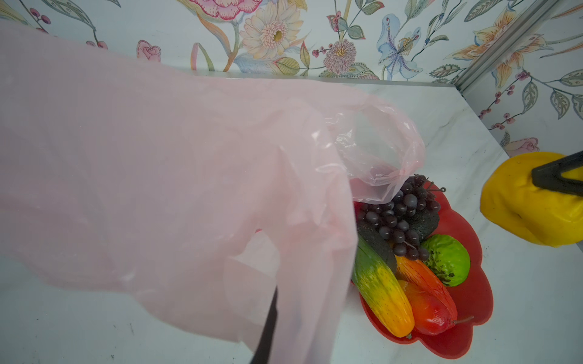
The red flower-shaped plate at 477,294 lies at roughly 0.294 meters from the camera.
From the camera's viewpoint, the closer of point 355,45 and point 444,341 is point 444,341.
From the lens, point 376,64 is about 0.583 meters away.
